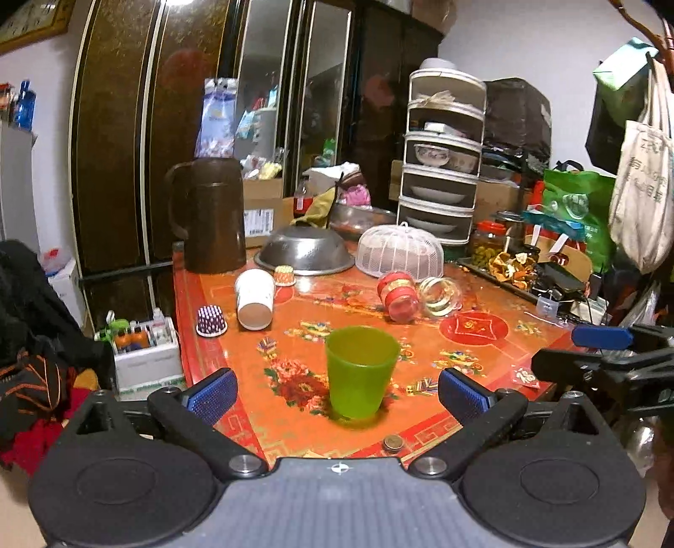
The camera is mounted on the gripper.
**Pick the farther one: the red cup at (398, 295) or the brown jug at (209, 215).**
The brown jug.

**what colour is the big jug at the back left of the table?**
dark brown

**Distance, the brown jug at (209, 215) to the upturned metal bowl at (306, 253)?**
9.3 in.

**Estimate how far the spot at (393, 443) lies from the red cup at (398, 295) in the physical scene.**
10.5 in.

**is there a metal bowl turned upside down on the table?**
yes

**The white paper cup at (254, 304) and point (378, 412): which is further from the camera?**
The white paper cup at (254, 304).

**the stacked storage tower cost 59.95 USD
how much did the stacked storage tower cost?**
59.95 USD

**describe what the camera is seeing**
A gripper faces a cluttered table with a bright floral covering, holding cups, a jug, an upturned metal bowl, a mesh-like dome and a stacked storage tower, with dark cabinets behind.

